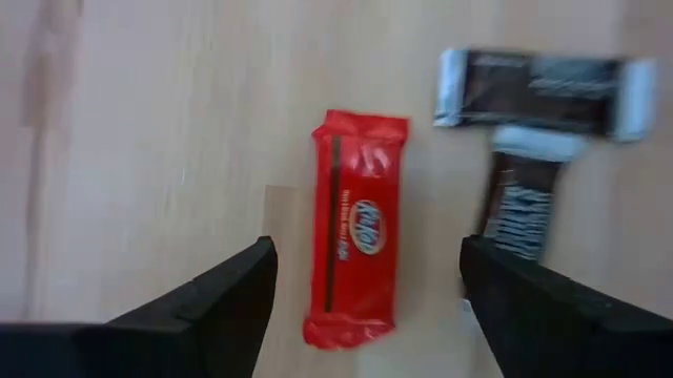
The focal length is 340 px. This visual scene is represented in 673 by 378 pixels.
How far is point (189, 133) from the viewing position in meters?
0.143

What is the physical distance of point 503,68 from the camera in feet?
0.434

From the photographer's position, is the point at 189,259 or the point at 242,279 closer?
the point at 242,279

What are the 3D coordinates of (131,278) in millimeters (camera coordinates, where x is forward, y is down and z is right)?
(143, 37, -88)

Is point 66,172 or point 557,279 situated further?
point 66,172

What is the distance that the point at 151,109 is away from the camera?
0.144 m

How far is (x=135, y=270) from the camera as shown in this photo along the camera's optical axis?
0.143 meters

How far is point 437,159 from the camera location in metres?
0.137

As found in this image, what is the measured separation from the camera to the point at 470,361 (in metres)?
0.135

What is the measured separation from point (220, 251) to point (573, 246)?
0.466 ft

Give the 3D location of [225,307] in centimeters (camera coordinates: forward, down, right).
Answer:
(7.0, 2.4, -2.3)

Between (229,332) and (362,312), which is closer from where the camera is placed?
(229,332)

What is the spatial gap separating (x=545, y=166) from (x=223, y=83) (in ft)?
0.439

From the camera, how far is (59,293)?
14.5cm

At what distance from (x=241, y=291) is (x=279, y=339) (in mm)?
73

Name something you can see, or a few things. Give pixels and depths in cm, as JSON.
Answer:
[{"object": "red bar", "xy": [355, 242], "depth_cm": 13.0}]

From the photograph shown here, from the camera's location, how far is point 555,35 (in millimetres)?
135

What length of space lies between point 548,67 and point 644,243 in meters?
0.078
